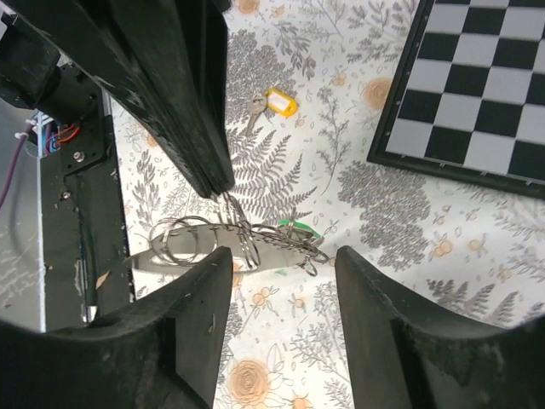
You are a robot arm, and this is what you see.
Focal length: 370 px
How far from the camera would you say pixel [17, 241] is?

50.1 centimetres.

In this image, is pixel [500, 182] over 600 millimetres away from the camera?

No.

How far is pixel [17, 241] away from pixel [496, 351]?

58.9 centimetres.

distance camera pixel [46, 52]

44.2 centimetres.

